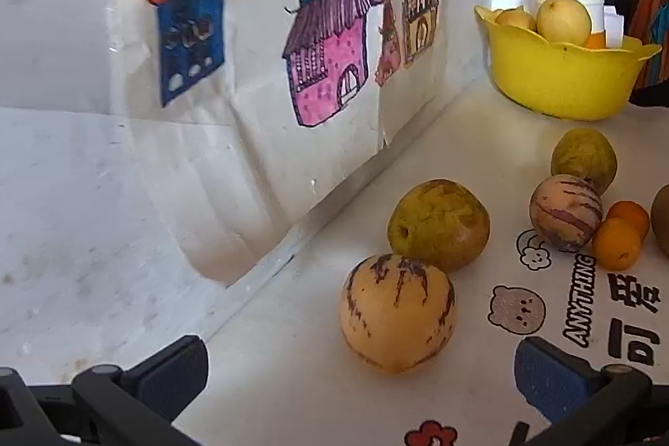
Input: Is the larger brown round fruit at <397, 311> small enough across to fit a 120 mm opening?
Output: Yes
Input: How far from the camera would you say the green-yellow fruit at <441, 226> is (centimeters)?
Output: 24.5
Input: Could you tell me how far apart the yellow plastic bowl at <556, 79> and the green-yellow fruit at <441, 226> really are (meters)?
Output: 0.299
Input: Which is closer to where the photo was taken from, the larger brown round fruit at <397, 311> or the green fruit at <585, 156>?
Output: larger brown round fruit
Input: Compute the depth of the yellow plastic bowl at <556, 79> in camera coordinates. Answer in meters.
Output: 0.449
